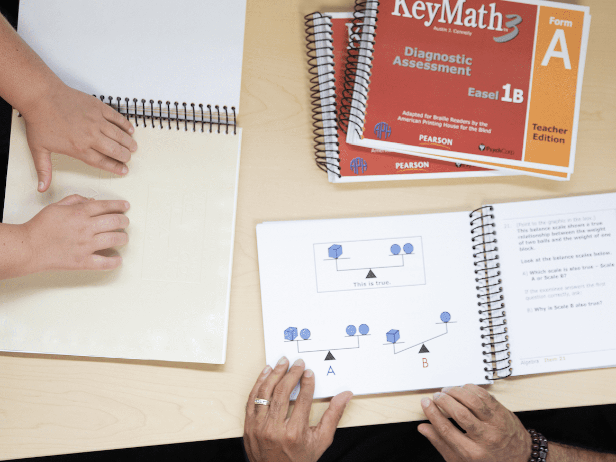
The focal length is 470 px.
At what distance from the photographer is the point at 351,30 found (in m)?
0.85

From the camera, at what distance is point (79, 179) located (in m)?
0.85

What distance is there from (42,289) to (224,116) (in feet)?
1.40

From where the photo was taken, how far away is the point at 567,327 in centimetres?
84

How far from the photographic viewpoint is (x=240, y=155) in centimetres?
86

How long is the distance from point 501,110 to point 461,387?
50 cm

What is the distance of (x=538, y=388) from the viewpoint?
840 millimetres

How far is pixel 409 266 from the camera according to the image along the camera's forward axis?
85 centimetres

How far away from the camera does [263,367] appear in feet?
2.78

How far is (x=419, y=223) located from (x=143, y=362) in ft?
1.79

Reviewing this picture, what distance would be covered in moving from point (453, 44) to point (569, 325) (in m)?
0.56

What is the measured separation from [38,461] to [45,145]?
0.96 meters

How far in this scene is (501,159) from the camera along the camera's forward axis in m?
0.83

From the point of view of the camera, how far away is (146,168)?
847mm

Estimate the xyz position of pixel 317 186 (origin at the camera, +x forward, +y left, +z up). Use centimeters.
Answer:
(87, -2, 8)

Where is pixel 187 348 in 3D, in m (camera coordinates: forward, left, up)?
(0.83, 0.21, -0.20)

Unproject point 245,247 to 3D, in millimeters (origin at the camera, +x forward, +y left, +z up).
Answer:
(861, 110, -30)

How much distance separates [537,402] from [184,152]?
78 cm
